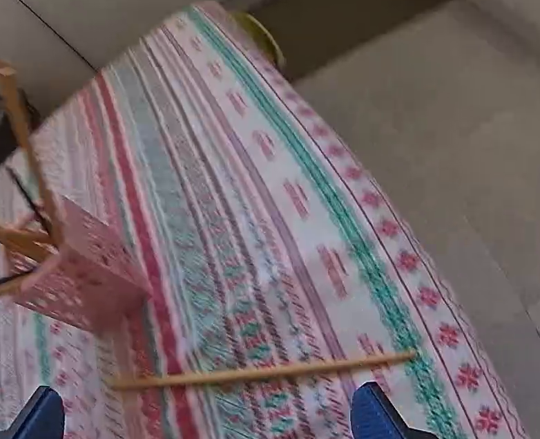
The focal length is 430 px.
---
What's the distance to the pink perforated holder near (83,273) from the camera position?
About 11.3in.
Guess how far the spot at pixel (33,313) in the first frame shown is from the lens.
About 16.0in.
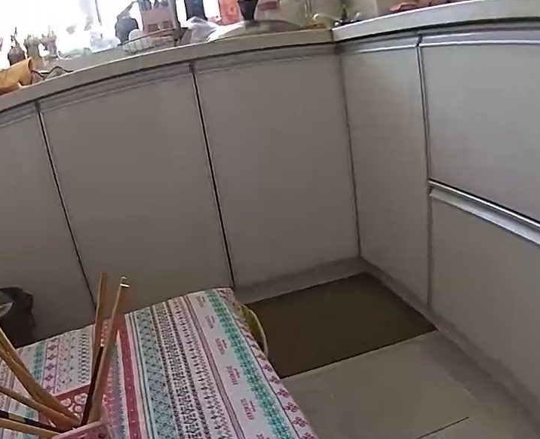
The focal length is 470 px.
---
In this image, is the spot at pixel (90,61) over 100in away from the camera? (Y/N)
N.
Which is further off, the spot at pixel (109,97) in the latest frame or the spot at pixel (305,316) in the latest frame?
The spot at pixel (305,316) in the latest frame.
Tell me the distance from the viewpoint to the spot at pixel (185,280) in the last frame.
About 50.7in.
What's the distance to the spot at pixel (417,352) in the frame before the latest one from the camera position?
About 9.5in.
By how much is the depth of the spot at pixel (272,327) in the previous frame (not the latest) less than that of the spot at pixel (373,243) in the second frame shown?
41.1in.
